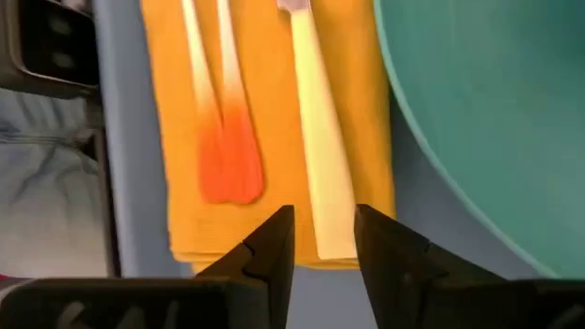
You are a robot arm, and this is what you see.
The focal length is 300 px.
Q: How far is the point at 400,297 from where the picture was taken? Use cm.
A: about 7.0 centimeters
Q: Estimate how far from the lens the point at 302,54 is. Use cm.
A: about 13.1 centimeters
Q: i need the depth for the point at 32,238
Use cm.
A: about 50.5 centimeters
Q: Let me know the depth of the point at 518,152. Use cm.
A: about 12.1 centimeters
